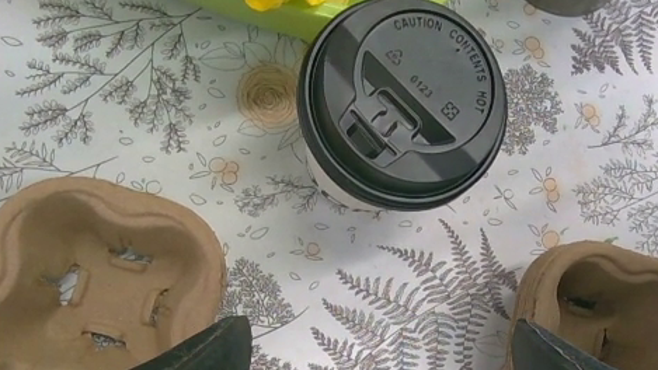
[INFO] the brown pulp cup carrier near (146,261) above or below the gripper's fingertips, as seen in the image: above
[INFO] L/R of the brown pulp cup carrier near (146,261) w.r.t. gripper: left
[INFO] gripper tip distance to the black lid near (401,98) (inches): 4
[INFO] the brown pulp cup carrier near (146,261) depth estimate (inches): 12
